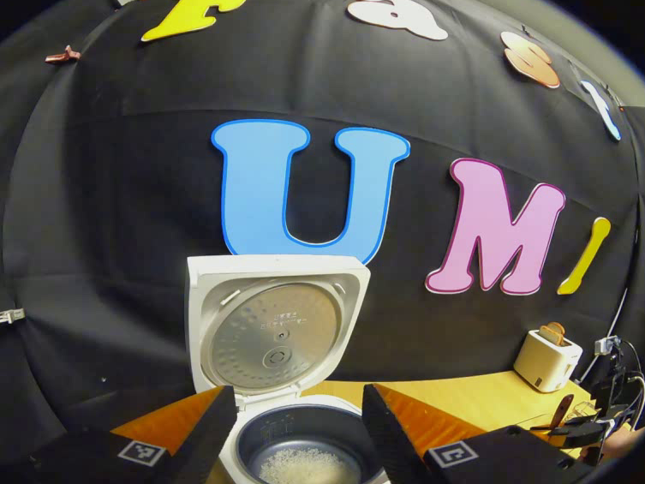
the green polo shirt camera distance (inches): not in this picture
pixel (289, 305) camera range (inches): 12.4
